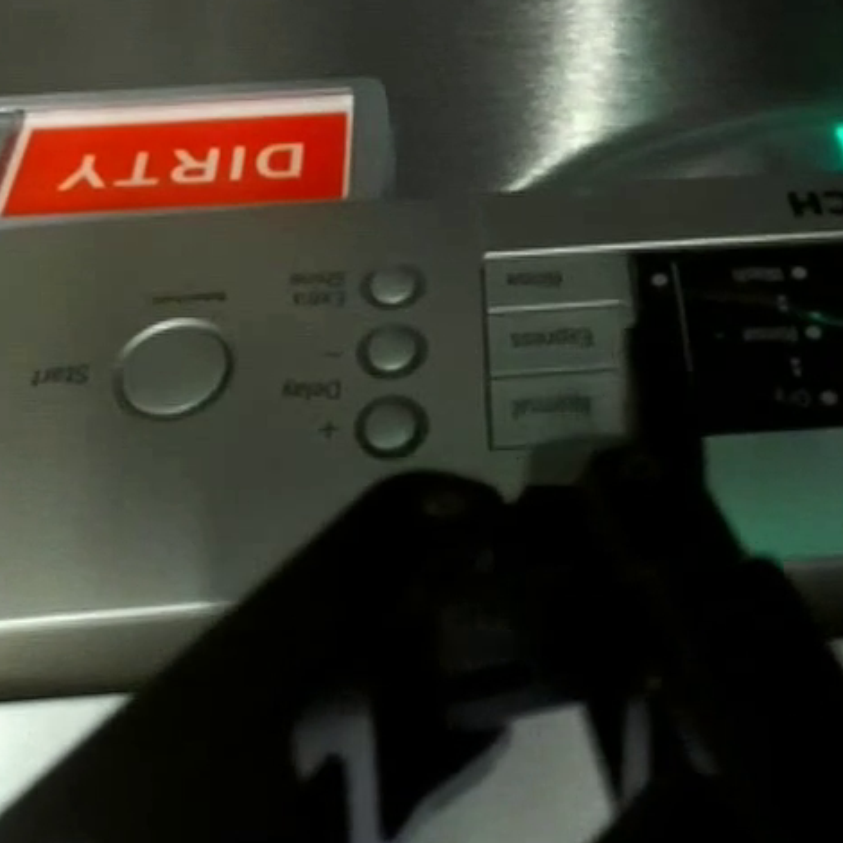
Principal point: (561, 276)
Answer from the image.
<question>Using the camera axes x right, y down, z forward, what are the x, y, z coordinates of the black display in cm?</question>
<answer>5.6, 0.4, 25.8</answer>
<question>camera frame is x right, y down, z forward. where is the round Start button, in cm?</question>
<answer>-7.2, 1.7, 24.6</answer>
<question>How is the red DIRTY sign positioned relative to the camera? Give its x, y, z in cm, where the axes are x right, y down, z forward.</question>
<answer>-8.5, -2.5, 29.5</answer>
